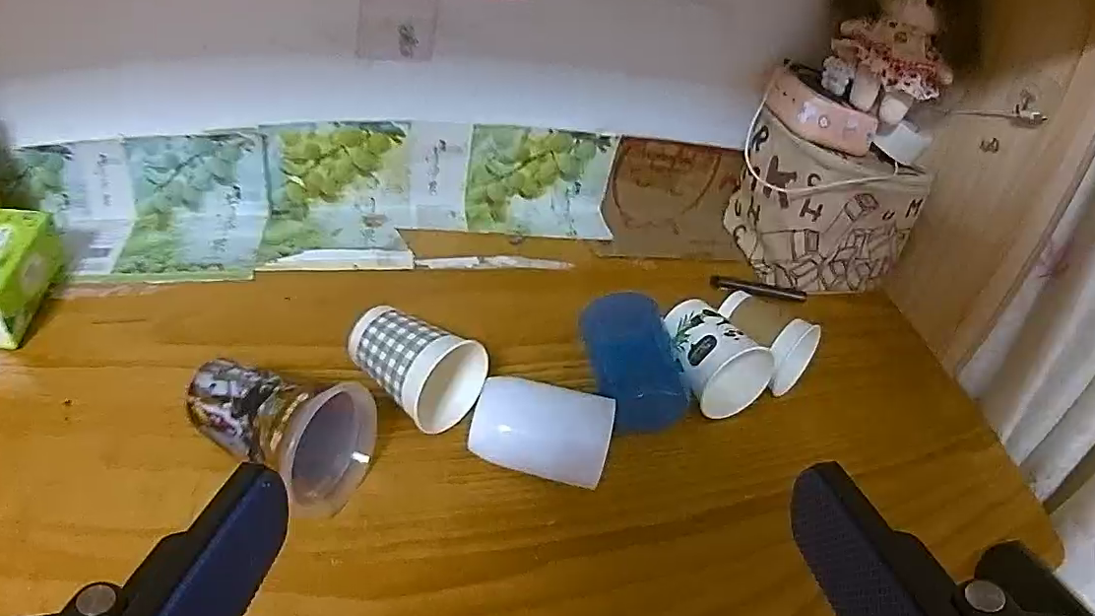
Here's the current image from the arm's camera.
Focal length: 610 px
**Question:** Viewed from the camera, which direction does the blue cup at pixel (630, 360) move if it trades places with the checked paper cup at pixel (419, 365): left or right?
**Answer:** Left.

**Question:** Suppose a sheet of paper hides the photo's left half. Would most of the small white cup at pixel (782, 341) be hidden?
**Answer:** No.

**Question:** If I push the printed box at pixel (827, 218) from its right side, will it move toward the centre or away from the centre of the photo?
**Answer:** Toward the centre.

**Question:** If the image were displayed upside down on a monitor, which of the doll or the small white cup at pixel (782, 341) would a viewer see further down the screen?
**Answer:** The doll.

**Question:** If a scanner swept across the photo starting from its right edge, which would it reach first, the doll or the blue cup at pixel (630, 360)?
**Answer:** The doll.

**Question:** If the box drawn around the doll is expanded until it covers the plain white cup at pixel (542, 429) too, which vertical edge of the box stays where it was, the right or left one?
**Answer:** Right.

